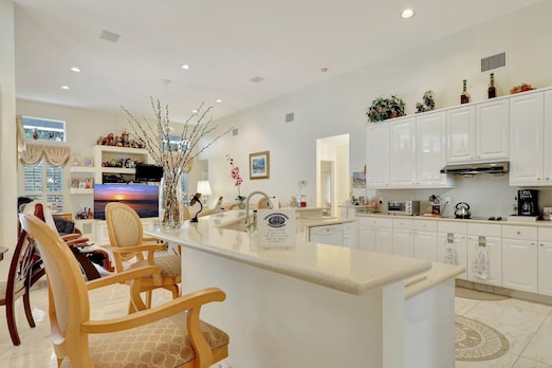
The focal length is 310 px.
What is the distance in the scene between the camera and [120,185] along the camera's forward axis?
8.47 m

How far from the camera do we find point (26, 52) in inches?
209

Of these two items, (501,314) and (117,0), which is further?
(117,0)

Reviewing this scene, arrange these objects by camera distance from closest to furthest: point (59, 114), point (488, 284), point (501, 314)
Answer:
point (501, 314)
point (488, 284)
point (59, 114)

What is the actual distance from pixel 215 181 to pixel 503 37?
25.3 ft

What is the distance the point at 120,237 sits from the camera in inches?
104

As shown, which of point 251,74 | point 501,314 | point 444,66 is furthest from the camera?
point 251,74

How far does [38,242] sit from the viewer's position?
1.06m

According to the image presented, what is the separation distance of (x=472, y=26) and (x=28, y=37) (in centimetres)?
629

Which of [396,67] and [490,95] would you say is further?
[396,67]

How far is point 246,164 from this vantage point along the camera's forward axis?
8441mm

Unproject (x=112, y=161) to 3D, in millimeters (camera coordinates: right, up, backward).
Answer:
(-4369, 592, -8759)

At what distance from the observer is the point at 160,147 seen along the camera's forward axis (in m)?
2.37

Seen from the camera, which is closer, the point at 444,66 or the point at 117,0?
the point at 117,0

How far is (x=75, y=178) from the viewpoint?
833 cm

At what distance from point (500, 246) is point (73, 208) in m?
9.12

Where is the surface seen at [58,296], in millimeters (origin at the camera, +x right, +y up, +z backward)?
(-723, -379, -1078)

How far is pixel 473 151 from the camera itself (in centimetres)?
391

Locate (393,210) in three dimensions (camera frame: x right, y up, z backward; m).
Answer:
(1.93, -0.44, -4.98)

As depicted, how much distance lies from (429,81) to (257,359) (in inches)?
187

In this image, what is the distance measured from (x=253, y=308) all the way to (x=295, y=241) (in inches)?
18.0

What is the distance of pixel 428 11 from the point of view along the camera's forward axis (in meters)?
3.90

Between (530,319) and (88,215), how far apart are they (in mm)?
9153
